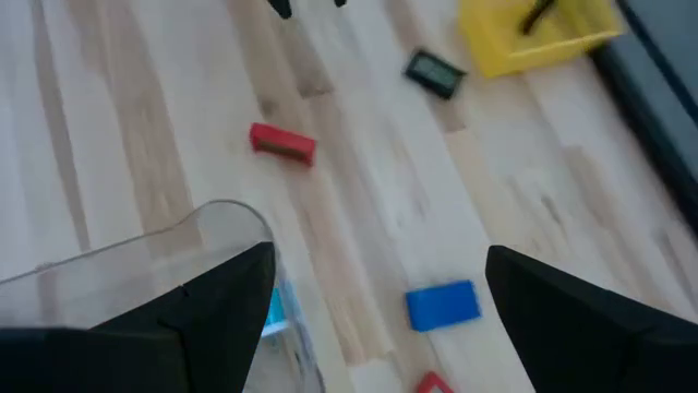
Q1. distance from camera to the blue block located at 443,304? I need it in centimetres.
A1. The depth is 31.7 centimetres.

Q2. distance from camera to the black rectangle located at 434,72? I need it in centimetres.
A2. The depth is 38.9 centimetres.

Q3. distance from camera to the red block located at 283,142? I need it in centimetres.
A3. The depth is 32.3 centimetres.

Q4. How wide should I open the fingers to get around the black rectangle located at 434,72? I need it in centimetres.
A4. My estimate is 3.8 centimetres.

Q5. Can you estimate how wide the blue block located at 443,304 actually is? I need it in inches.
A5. The blue block located at 443,304: about 1.4 inches.

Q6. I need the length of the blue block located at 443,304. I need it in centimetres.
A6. It's about 6.4 centimetres long.

